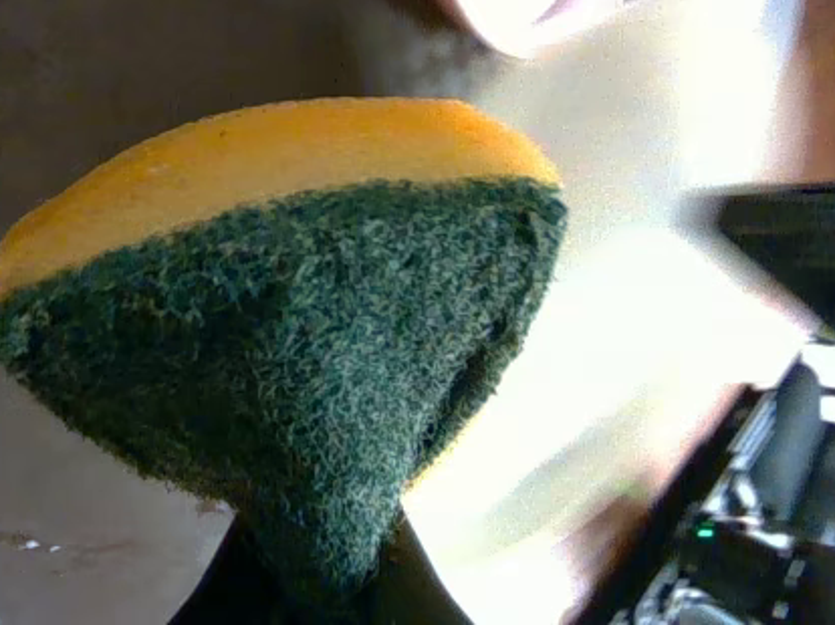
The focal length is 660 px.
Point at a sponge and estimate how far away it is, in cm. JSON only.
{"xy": [255, 305], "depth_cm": 6.5}
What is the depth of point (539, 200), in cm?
7.2
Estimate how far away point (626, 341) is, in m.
0.45
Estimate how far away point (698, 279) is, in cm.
51.8
